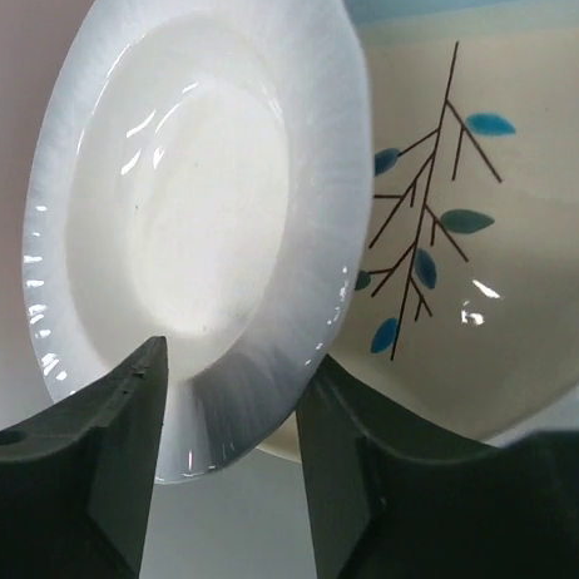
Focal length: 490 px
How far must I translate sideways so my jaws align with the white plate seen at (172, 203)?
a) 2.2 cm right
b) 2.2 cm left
b
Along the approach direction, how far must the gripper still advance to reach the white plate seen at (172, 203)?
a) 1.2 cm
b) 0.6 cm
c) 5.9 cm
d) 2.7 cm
c
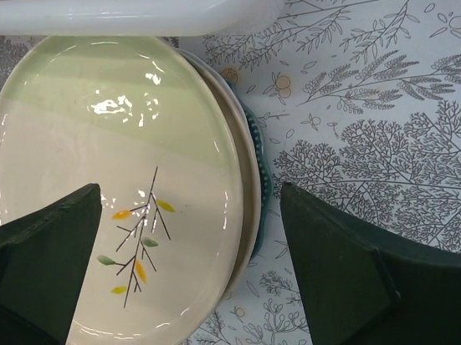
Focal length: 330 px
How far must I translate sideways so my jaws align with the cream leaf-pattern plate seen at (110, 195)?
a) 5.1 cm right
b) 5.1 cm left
b
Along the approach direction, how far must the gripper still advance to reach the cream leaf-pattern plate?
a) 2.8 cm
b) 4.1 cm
a
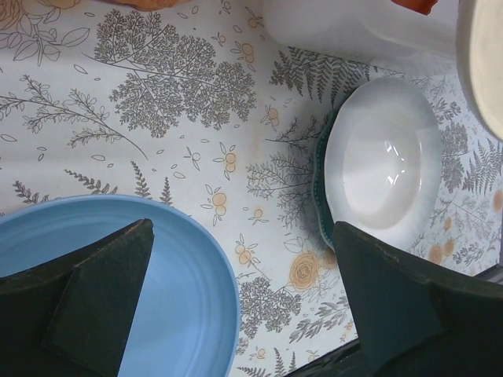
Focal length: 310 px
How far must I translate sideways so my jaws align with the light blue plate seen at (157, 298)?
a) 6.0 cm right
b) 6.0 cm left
b
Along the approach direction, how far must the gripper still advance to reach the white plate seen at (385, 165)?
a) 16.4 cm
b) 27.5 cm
a
